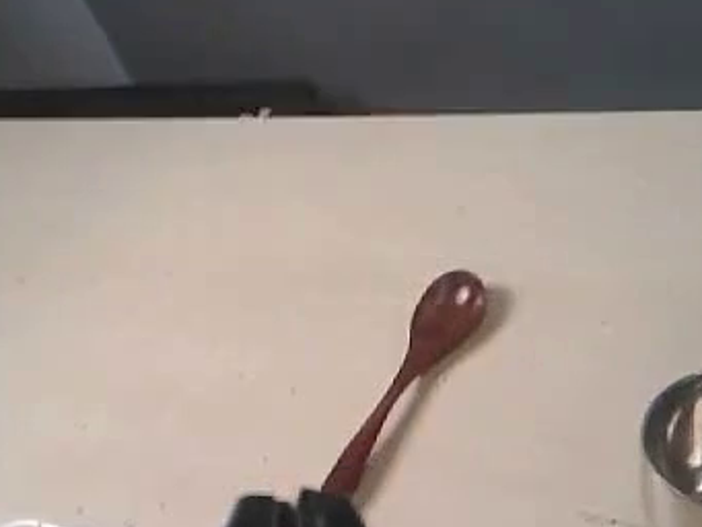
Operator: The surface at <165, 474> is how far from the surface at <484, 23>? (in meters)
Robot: 0.546
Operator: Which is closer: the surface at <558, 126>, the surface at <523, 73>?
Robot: surface at <558, 126>
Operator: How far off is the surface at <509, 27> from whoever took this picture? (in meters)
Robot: 0.928
